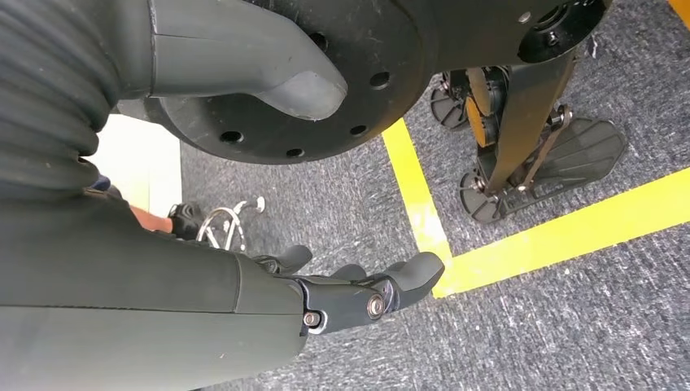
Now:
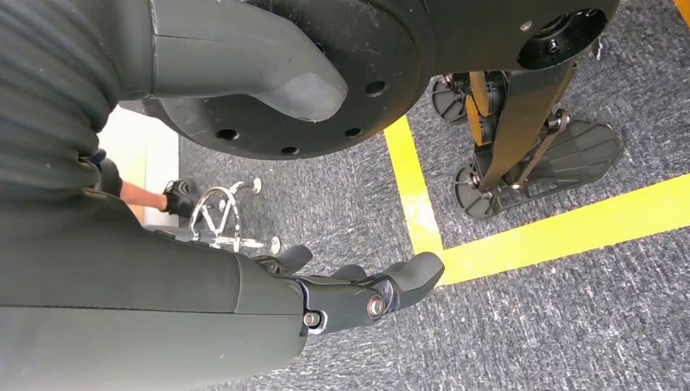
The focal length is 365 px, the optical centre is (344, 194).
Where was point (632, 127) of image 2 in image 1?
[635, 122]
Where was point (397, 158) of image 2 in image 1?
[399, 168]
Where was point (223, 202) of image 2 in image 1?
[227, 223]
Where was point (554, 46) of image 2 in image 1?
[553, 38]
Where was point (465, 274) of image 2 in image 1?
[477, 281]
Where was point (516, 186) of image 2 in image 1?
[522, 188]
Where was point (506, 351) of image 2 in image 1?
[525, 358]
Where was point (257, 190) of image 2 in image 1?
[261, 209]
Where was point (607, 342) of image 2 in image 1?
[629, 343]
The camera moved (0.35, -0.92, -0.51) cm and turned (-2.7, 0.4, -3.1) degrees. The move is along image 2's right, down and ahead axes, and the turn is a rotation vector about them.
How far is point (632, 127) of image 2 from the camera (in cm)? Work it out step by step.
In image 1: (635, 122)
Lens distortion: small
Corrected for the turn = (635, 122) rotated by (2.7, -0.4, 3.1) degrees = (638, 120)
Disparity in y = 120 − 127 = -7 px, too small to triangulate
Depth ≈ 56.4 cm
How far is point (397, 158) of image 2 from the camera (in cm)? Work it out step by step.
In image 1: (399, 168)
Lens distortion: small
Corrected for the turn = (399, 168) rotated by (2.7, -0.4, 3.1) degrees = (398, 154)
Disparity in y = 154 − 158 = -4 px, too small to triangulate
Depth ≈ 85.2 cm
